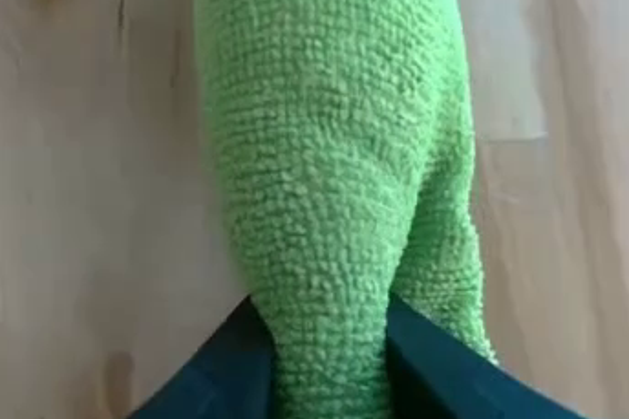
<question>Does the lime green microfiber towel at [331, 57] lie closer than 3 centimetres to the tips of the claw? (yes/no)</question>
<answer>no</answer>
